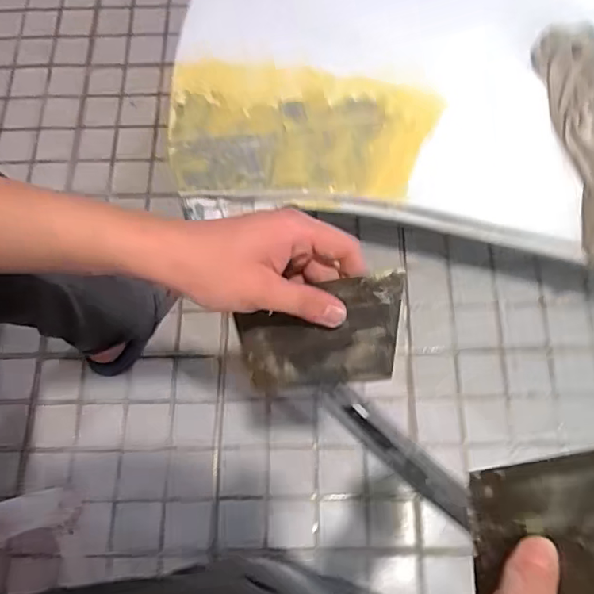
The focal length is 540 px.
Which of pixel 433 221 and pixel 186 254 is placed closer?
pixel 186 254

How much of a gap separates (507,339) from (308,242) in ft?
2.218

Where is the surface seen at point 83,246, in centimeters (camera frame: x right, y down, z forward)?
(-13.0, -3.0, 34.1)

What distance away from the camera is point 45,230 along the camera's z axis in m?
0.336

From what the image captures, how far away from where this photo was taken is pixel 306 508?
828 mm

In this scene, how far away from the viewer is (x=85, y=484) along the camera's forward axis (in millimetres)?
877

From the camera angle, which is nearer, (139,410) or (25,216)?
(25,216)

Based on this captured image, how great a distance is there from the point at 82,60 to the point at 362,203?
2.537 feet

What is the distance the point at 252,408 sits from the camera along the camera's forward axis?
89.4 cm

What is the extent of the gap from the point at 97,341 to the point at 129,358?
7.6 centimetres

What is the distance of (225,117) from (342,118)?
0.629ft

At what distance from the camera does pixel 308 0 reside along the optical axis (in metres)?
1.352

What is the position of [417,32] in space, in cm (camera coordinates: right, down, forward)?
(30.8, -66.9, 139.5)

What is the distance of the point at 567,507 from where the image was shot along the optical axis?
238mm

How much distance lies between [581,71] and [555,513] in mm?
760

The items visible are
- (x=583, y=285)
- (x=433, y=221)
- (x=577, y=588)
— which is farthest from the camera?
(x=583, y=285)

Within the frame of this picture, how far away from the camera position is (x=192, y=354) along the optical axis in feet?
3.087

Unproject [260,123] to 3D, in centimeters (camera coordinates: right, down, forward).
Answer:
(-5.7, -27.6, 88.4)

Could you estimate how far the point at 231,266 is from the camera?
13.58 inches

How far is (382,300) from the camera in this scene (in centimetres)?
35.6

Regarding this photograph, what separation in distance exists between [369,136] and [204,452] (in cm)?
56.8

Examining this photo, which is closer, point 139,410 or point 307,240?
point 307,240

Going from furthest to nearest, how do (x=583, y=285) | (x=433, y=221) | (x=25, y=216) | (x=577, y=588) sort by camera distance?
(x=583, y=285)
(x=433, y=221)
(x=25, y=216)
(x=577, y=588)
